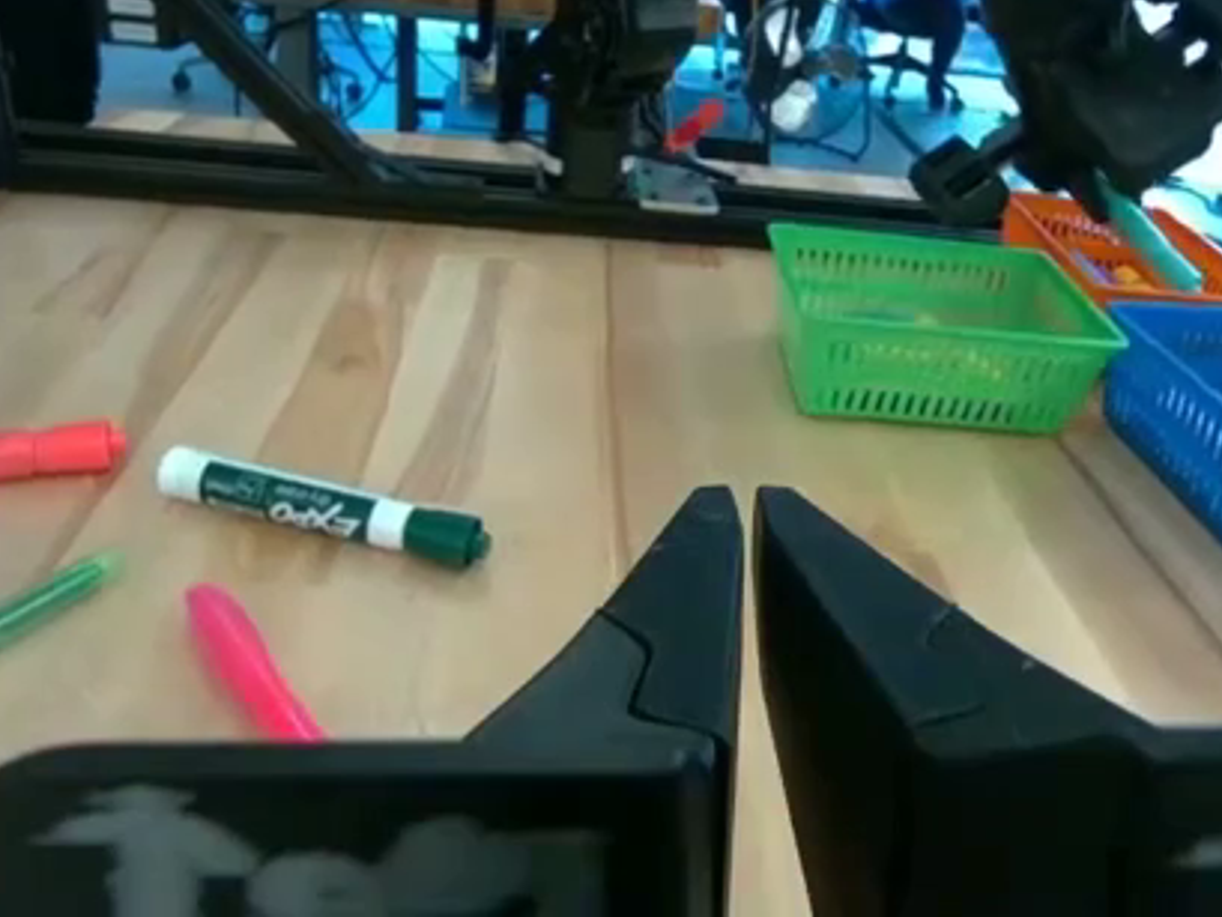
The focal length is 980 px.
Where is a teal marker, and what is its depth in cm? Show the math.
Location: (339, 512)
Endpoints: (158, 468), (487, 546)
Span in pixels = √((487 − 158)² + (546 − 468)²) = 338 px
Physical span ≈ 12.1 cm
Depth = focal length × physical span / span in pixels = 980 × 12.1 / 338 = 35.1 cm
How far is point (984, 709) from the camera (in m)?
0.061
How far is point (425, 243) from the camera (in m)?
0.576
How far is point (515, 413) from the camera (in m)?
0.426
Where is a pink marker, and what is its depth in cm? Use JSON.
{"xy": [228, 634], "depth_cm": 28.3}
